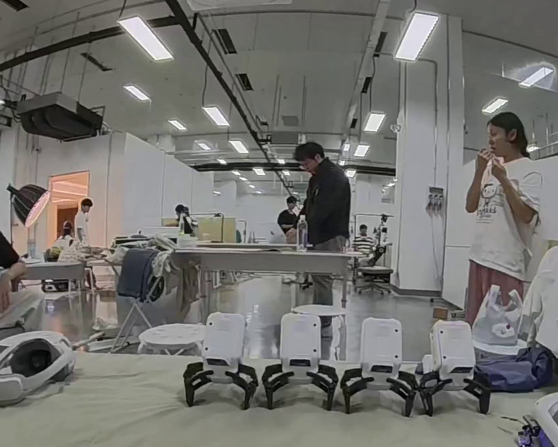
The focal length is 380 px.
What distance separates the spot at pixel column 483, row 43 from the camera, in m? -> 6.174
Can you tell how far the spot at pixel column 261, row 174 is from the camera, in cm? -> 845.4
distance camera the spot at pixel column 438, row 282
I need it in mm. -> 5643
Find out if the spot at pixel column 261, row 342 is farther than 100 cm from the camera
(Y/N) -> Y
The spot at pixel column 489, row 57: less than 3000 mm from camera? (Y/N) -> N
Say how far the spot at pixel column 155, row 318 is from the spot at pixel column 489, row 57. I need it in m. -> 7.220
